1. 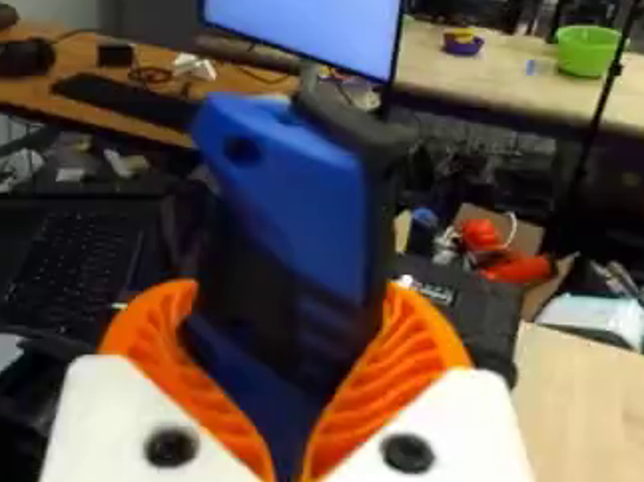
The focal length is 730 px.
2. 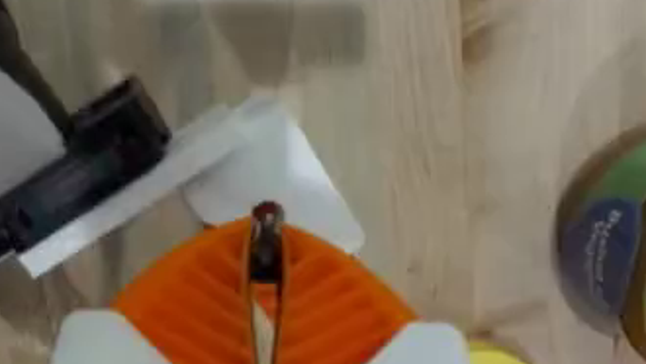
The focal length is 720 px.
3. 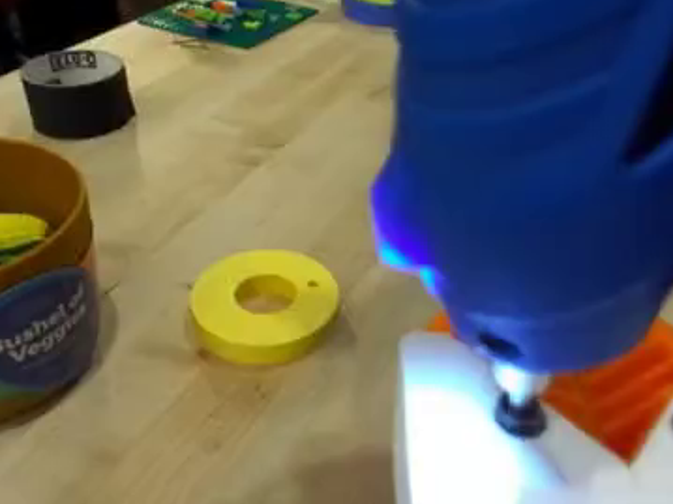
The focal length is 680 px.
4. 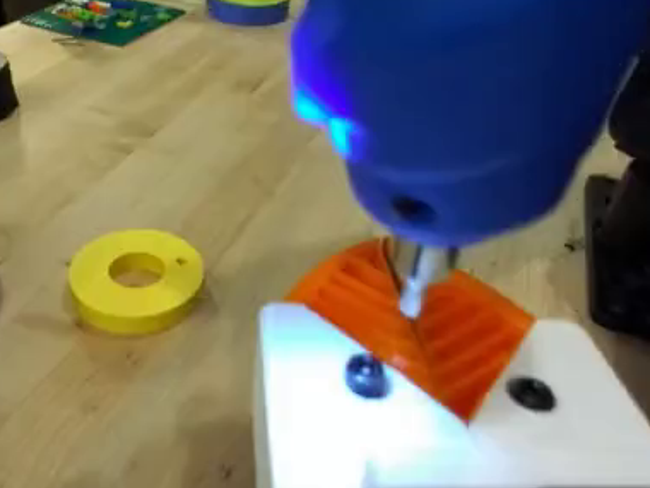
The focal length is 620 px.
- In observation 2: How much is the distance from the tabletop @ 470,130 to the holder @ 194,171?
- 0.25 metres
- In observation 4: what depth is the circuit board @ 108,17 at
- 0.79 metres
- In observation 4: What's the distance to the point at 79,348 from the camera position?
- 0.36 metres
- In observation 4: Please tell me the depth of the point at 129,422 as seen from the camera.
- 0.33 metres
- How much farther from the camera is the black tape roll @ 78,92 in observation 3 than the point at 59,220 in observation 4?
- 0.12 metres
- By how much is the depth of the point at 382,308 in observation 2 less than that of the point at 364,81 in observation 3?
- 0.55 metres
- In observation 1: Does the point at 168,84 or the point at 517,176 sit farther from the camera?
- the point at 517,176
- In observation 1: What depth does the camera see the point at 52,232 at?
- 0.91 metres
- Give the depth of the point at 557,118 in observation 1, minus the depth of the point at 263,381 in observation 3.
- 1.80 metres
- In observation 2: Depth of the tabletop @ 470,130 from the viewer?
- 0.42 metres
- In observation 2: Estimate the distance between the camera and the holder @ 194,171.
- 0.20 metres
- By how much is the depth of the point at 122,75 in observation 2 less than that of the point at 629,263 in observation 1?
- 1.81 metres
